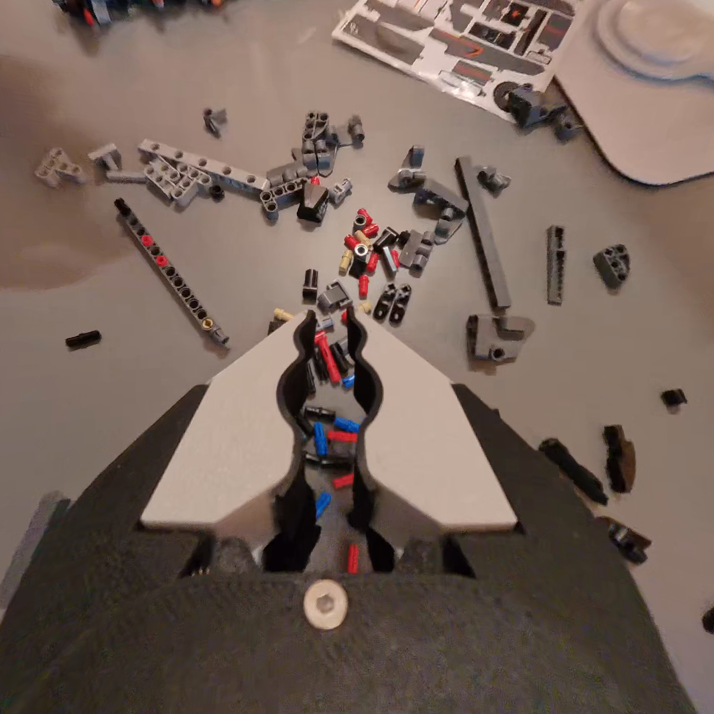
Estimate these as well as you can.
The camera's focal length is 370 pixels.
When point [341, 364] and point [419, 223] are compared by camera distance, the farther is point [419, 223].
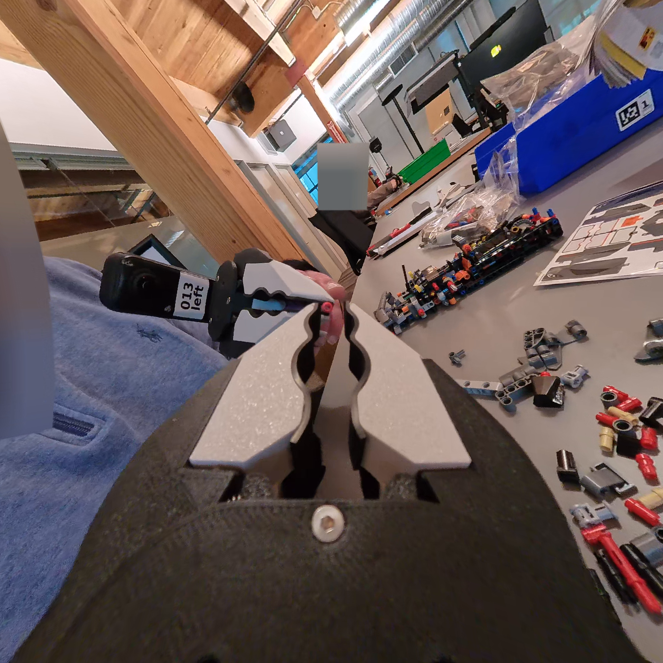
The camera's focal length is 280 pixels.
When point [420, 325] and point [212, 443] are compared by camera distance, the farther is point [420, 325].
